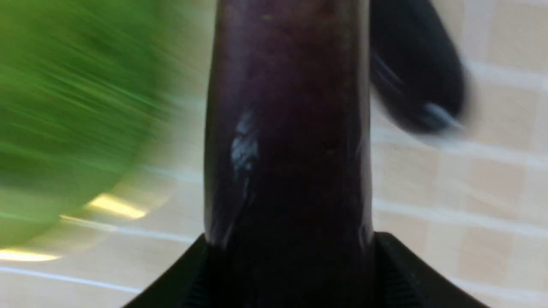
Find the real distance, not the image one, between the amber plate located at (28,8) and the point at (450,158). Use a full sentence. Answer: I can't spot any amber plate.
In this image, which is closer: the point at (390,211) or the point at (228,27)? Use a full sentence. Answer: Of the point at (390,211) and the point at (228,27), the camera is closer to the point at (228,27).
Find the distance between the point at (292,91) and the point at (311,200). Use a full sentence. Answer: The Euclidean distance from the point at (292,91) to the point at (311,200) measures 1.0 inches.
Locate a green plate with one point. Answer: (64,85)
